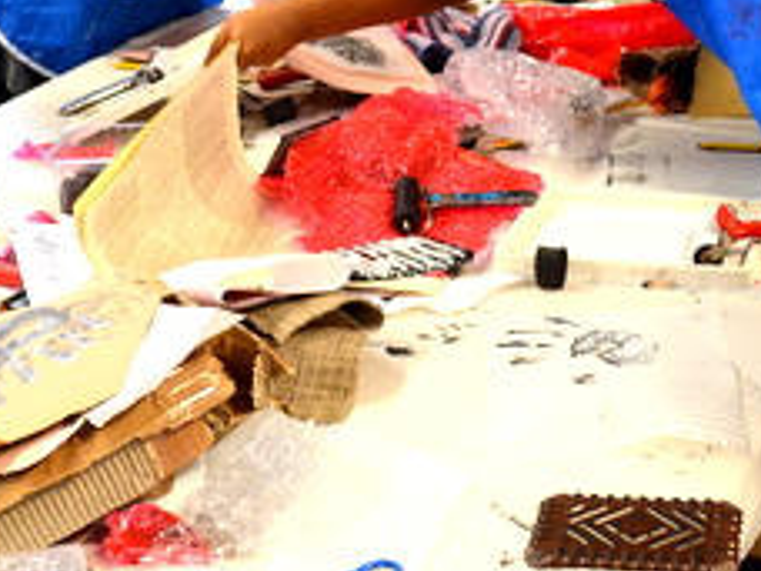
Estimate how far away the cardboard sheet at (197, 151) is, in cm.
194.3
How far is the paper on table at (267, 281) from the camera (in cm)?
172.2
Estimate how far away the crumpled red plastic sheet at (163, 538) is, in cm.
142.3
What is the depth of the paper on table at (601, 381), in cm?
166.0
